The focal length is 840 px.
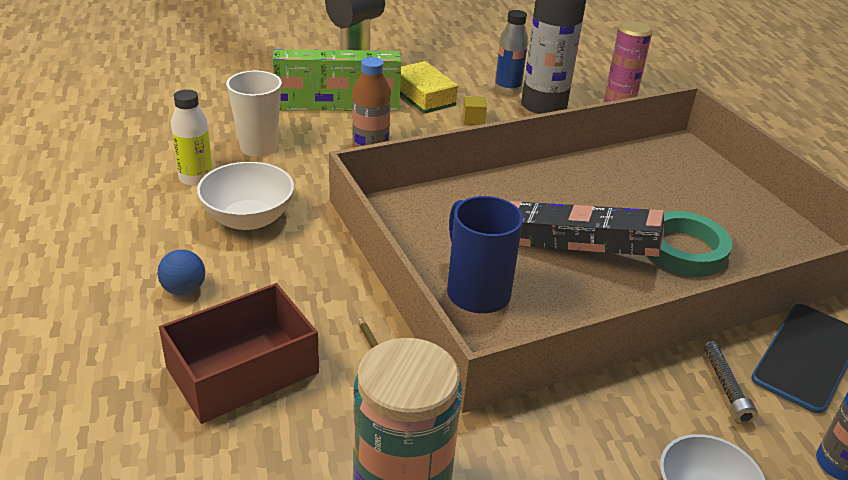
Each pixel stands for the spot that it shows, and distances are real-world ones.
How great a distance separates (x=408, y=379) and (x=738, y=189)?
729 mm

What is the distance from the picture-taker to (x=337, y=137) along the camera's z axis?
126.1 centimetres

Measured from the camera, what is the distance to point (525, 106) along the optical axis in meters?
1.366

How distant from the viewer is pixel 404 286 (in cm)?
92.4

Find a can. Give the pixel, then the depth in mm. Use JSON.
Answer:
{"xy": [628, 61], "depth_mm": 1328}

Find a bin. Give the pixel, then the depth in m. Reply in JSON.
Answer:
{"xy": [235, 342], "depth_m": 0.902}

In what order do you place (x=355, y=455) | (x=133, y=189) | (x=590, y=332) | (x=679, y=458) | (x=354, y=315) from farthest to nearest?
(x=133, y=189) > (x=354, y=315) > (x=590, y=332) > (x=679, y=458) > (x=355, y=455)

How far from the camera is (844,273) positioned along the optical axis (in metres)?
1.006

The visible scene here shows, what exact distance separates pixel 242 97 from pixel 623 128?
0.564m

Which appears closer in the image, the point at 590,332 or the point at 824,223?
the point at 590,332

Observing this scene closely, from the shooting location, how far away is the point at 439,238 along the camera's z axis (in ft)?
3.511

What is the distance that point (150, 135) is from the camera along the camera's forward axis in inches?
48.66

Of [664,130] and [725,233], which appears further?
[664,130]

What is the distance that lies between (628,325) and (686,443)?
13.5cm

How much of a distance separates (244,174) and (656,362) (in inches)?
22.43

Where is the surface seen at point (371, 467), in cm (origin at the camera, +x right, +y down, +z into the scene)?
(-4.3, 18.7, 69.3)

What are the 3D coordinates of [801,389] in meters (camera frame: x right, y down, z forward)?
(0.397, 0.157, 0.886)

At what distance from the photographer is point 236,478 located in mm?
768

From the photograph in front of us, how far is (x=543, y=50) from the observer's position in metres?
1.293
